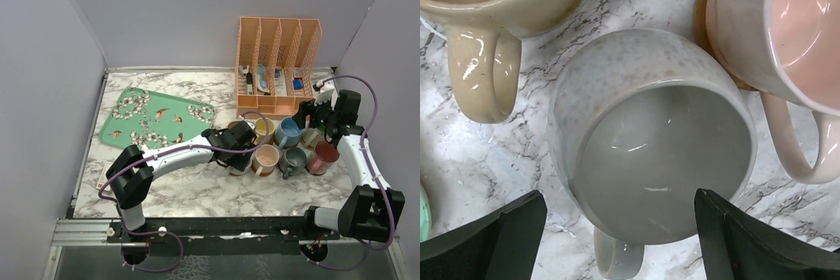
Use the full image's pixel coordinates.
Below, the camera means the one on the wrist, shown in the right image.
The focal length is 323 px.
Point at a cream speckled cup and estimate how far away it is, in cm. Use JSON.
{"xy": [653, 140], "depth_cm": 19.6}
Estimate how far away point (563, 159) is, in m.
0.130
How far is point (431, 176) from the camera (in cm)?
22.3
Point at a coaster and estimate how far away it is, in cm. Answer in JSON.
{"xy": [702, 21], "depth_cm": 19.5}
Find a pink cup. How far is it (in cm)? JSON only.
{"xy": [813, 29], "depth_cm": 20.1}
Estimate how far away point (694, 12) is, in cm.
20.0
